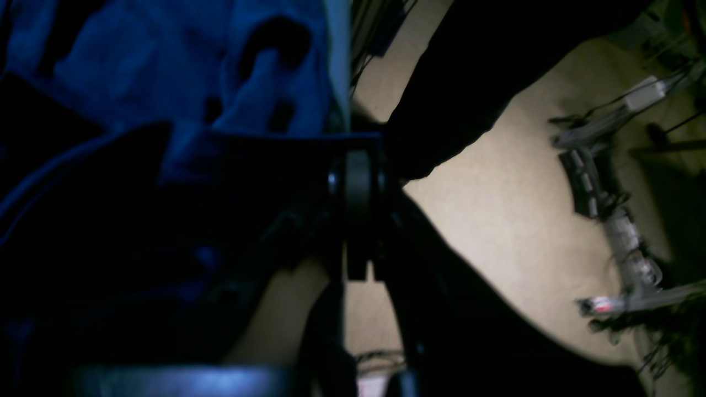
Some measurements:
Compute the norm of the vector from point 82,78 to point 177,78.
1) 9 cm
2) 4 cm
2
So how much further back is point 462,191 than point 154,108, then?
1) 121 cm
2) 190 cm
1
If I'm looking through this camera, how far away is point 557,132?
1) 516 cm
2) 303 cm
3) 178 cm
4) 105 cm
3
